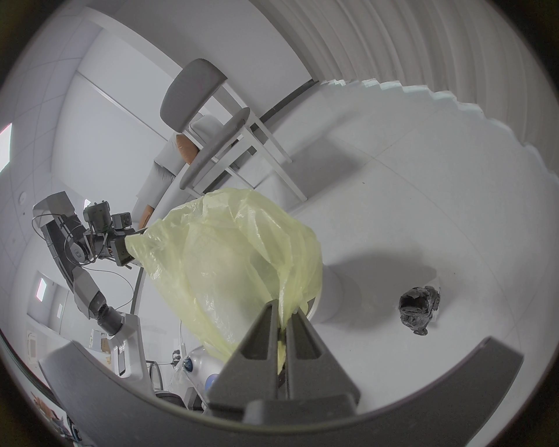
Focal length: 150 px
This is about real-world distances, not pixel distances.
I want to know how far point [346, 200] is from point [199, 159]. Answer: 0.57 meters
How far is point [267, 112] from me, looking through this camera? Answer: 1.75 meters
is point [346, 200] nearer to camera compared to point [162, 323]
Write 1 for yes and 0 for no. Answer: 1
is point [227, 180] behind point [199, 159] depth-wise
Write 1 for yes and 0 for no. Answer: 1
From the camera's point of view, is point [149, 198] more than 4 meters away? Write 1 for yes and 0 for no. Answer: 0
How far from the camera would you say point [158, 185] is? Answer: 1.67 meters
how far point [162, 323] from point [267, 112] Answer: 2.77 meters
